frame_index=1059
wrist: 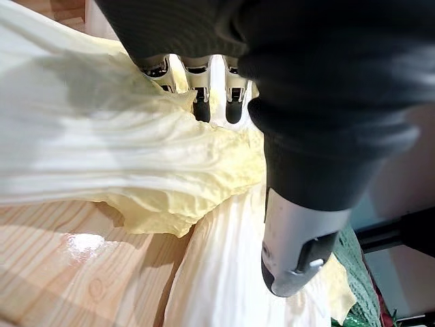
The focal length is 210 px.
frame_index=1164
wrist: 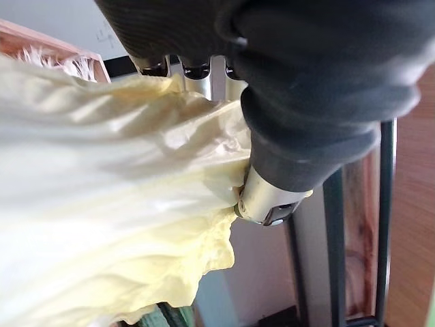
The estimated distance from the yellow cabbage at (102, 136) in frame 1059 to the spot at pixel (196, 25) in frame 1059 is 8.0 cm.
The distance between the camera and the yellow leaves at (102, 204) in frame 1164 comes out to 8.6 cm.
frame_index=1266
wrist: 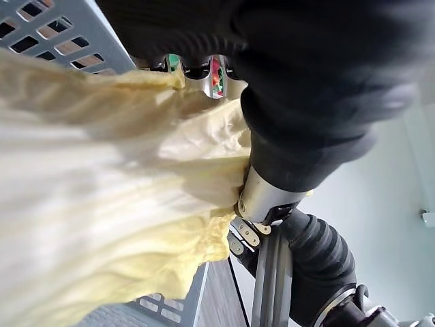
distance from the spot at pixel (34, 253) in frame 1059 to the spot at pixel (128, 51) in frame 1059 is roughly 11.0 cm
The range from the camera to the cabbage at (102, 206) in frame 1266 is 8.7 cm.
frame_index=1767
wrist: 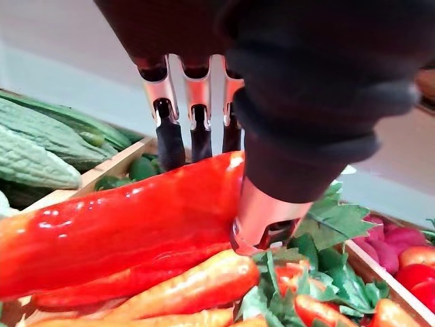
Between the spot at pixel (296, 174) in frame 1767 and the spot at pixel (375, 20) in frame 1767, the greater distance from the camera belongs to the spot at pixel (296, 174) in frame 1767.
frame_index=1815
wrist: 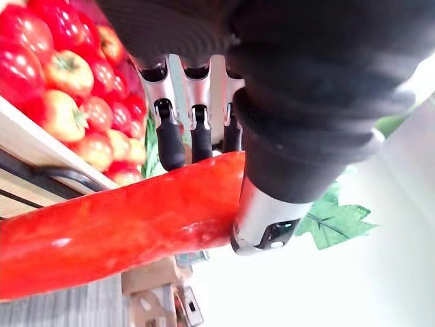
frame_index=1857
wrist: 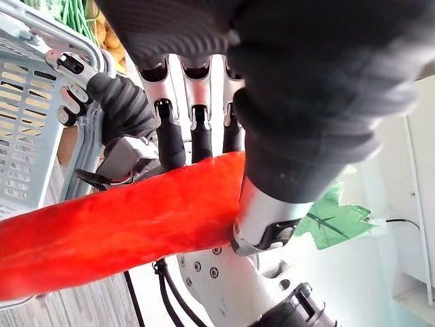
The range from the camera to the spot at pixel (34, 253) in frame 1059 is 10.6 cm.
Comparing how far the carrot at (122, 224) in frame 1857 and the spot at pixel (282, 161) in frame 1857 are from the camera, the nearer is the spot at pixel (282, 161) in frame 1857.
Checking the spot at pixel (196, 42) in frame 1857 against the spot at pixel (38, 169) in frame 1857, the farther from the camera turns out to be the spot at pixel (38, 169) in frame 1857.
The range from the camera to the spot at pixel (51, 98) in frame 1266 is 9.7 cm.
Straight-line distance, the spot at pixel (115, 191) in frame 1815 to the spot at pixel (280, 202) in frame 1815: 10.0 cm.
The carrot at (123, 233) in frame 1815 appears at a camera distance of 11.6 cm.
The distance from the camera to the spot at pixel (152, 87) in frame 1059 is 13.1 cm.
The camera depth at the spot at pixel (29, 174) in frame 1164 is 7.5 cm.
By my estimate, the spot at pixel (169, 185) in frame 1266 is 10.4 cm from the camera.
